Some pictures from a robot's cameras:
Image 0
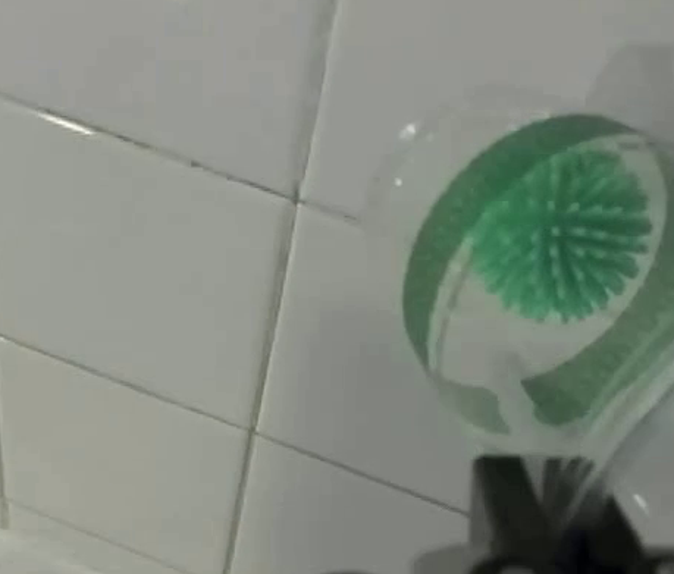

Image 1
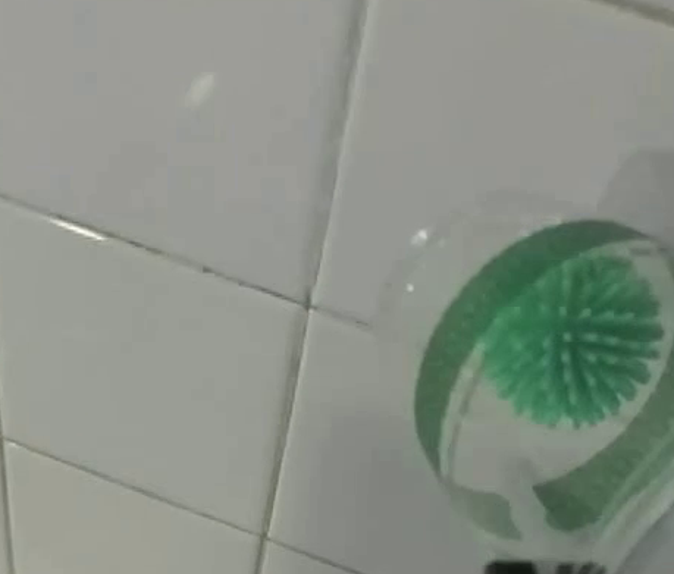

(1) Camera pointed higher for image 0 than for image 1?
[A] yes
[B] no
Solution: [B] no
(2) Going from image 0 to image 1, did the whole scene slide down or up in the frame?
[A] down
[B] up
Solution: [A] down
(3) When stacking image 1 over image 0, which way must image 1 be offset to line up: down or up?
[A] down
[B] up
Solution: [B] up
